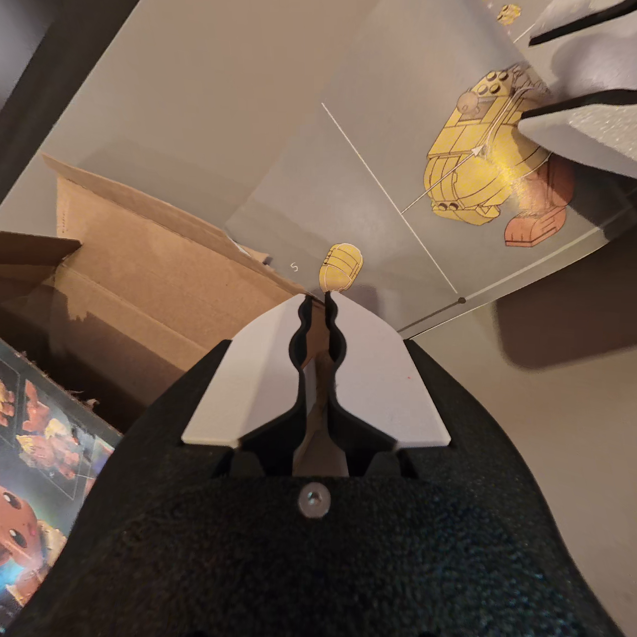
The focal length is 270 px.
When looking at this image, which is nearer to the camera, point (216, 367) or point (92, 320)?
point (216, 367)

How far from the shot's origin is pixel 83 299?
0.745 feet

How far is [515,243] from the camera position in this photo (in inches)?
4.12

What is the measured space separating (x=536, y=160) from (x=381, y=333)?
84 mm

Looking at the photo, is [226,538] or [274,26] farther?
[274,26]

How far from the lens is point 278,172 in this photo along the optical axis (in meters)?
0.151

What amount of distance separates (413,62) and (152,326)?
0.225 meters

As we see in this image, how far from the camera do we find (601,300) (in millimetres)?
129

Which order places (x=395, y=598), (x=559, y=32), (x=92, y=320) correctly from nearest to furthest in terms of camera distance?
(x=395, y=598) < (x=559, y=32) < (x=92, y=320)

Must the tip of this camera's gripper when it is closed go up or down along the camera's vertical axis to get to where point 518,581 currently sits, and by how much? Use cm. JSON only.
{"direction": "down", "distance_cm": 5.1}

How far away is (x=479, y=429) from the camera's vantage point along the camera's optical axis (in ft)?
0.216

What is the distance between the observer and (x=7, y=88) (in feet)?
0.709

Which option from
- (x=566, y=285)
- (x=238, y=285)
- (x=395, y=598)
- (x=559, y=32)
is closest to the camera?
(x=395, y=598)

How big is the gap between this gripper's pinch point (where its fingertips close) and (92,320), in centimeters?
21.1

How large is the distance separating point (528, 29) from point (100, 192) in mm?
266

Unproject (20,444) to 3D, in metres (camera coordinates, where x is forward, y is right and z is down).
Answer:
(0.154, -0.171, 0.073)

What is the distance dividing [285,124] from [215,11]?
0.258 feet

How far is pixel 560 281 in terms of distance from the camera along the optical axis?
133 millimetres

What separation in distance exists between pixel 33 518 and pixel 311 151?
277 mm

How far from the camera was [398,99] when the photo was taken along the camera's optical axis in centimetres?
10.8

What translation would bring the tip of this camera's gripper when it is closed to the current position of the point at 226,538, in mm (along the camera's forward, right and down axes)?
(-98, -14, 47)

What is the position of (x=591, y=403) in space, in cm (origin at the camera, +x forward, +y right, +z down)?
(13.7, 14.0, 4.4)

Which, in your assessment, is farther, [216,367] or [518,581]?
[216,367]

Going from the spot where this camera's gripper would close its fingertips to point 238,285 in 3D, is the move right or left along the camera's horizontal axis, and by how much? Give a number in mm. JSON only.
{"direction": "left", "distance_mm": 52}

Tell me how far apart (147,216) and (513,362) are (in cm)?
24.9

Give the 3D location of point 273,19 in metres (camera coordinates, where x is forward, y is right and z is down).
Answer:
(0.150, -0.025, -0.168)

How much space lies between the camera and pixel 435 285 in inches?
5.05
